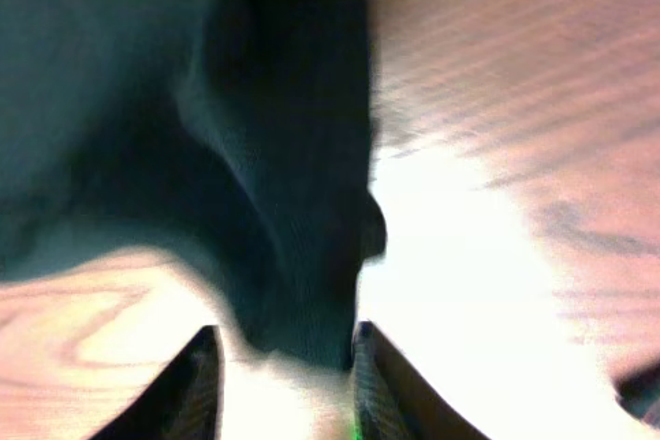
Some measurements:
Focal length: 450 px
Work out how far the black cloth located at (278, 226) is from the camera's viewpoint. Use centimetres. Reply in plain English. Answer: Depth: 19.1 centimeters.
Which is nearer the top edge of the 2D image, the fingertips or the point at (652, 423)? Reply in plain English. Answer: The fingertips are nearer the top of the 2D image than the point at (652, 423).
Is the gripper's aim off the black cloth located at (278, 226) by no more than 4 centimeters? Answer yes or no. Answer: yes
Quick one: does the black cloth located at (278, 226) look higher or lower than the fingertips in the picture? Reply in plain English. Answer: In the picture, the black cloth located at (278, 226) appears higher than the fingertips.
